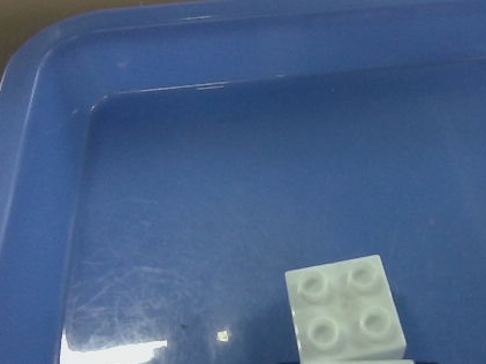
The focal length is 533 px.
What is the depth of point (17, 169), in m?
0.191
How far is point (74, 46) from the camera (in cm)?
22.9
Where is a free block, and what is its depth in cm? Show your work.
Pixel: (345, 305)
Edges: (294, 324), (394, 305)
Size in the image = sqrt((394 - 294)**2 + (324 - 305)**2) = 102 px
Real size ~ 3.2 cm
Distance from the camera = focal length * real size / size in the image = 533 * 3.2 / 102 = 16.7 cm
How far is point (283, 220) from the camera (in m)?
0.209
